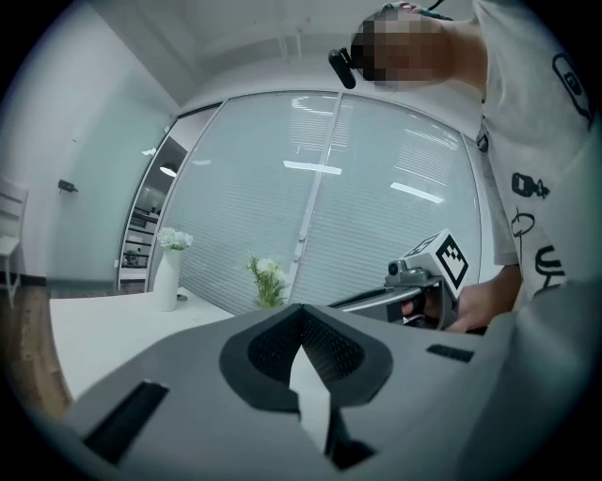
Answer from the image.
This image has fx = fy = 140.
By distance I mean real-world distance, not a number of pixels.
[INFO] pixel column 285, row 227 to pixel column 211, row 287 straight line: 53 cm
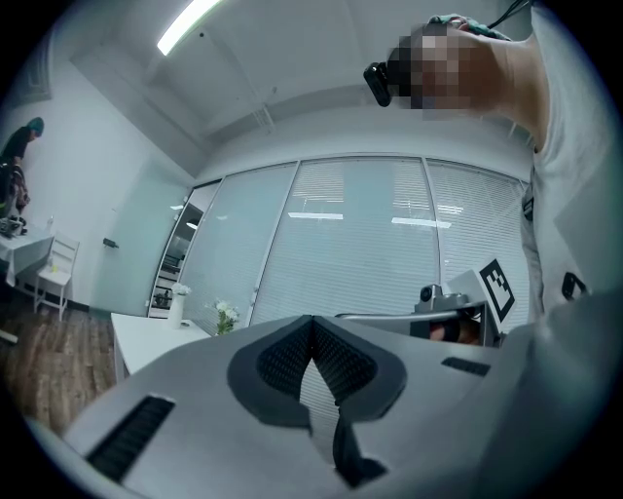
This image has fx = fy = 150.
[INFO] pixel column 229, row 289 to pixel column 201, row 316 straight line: 40 cm
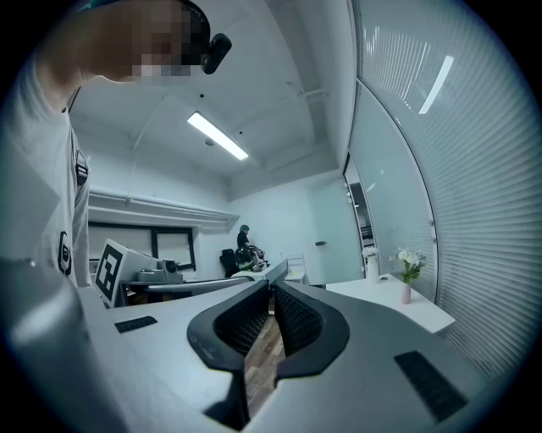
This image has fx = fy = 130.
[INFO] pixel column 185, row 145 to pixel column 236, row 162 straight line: 136 cm
